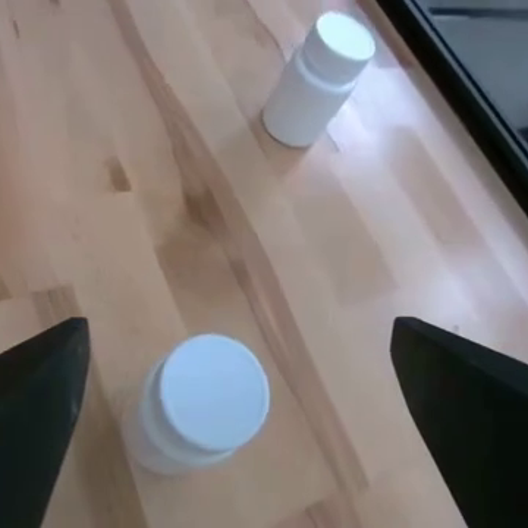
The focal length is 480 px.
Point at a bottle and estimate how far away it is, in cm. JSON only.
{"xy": [330, 59], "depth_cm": 24.8}
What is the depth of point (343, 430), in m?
0.227
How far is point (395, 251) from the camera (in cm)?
28.8
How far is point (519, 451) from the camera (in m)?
0.071
